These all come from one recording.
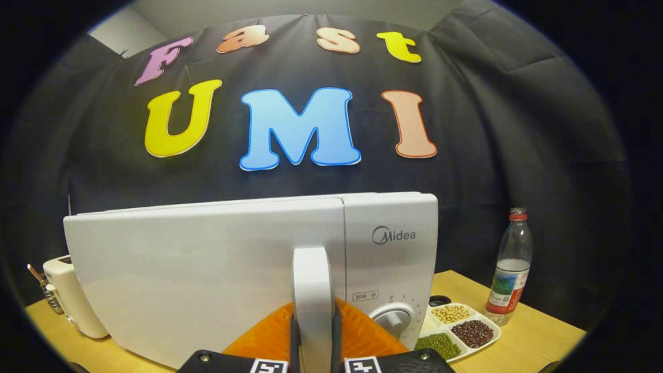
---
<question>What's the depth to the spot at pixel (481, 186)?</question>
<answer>approximately 64.2 cm</answer>
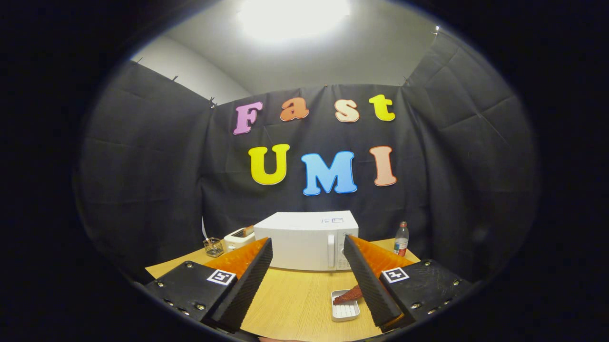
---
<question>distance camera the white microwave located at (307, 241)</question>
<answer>approximately 51.4 cm</answer>
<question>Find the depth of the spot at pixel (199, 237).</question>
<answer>approximately 90.7 cm</answer>
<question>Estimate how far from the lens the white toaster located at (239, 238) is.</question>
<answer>approximately 58.5 cm</answer>
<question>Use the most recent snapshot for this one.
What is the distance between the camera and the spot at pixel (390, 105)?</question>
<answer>approximately 101.9 cm</answer>
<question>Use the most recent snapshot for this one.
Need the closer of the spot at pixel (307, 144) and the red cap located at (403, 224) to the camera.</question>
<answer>the red cap located at (403, 224)</answer>
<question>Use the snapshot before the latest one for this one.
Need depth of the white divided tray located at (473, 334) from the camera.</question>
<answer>approximately 18.6 cm</answer>
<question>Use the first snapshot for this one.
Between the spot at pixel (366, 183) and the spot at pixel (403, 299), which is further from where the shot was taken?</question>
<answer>the spot at pixel (366, 183)</answer>
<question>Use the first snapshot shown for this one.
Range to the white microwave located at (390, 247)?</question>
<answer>approximately 12.6 cm</answer>
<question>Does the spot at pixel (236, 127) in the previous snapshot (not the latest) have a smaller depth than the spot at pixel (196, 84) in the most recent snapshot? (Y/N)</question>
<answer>Y</answer>
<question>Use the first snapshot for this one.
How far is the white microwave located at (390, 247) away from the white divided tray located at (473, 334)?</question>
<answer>approximately 26.1 cm</answer>
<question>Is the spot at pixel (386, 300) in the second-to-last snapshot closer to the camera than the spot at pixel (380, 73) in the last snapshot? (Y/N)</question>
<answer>Y</answer>
